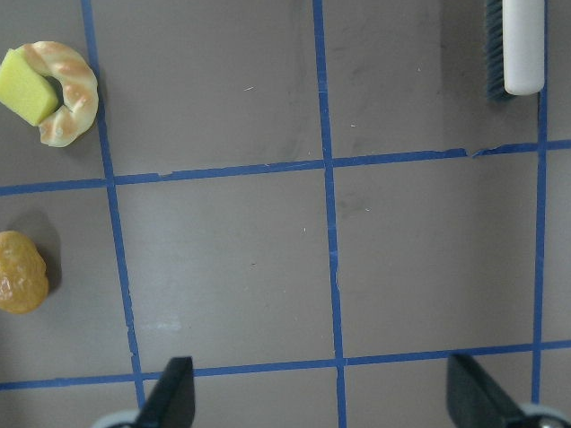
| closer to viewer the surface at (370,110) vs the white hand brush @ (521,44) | the white hand brush @ (521,44) |
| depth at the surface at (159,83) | 45.0 cm |
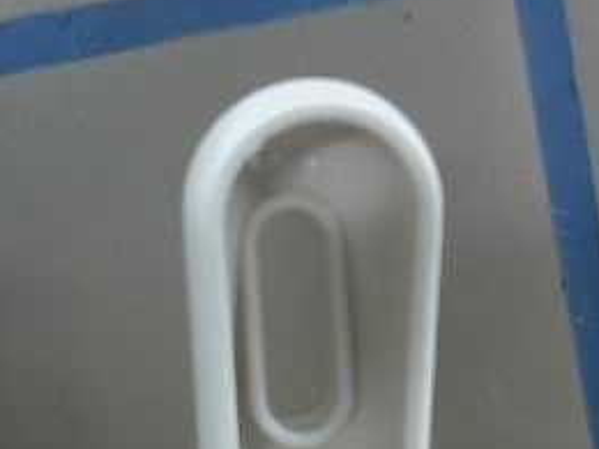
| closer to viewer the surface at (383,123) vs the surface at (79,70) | the surface at (383,123) |
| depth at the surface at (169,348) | 21.3 cm |
